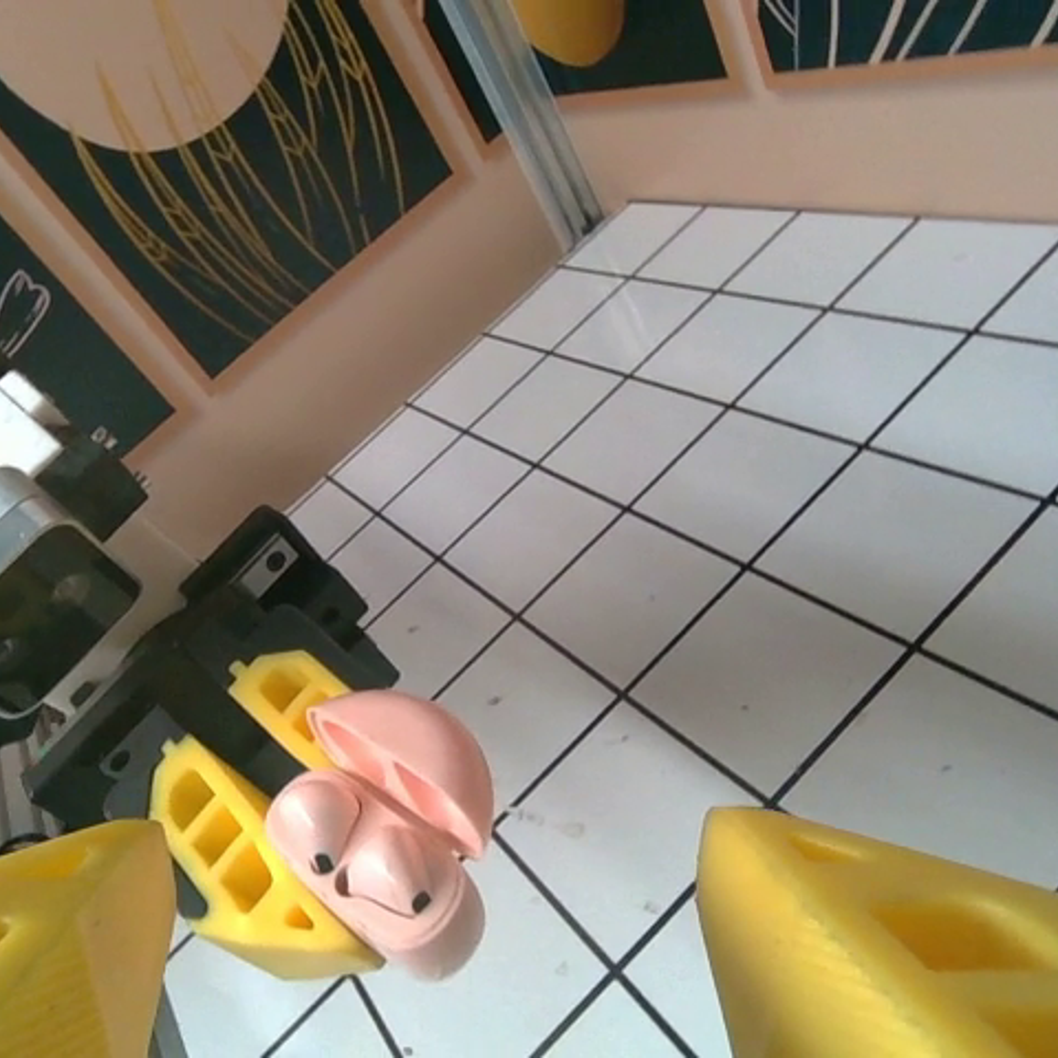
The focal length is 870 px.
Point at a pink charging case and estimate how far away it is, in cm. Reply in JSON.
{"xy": [375, 832], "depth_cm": 15.7}
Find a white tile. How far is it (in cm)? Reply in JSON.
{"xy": [900, 534], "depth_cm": 44.3}
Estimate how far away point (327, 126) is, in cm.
76.7
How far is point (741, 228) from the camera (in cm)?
70.8
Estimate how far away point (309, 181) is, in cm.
77.6
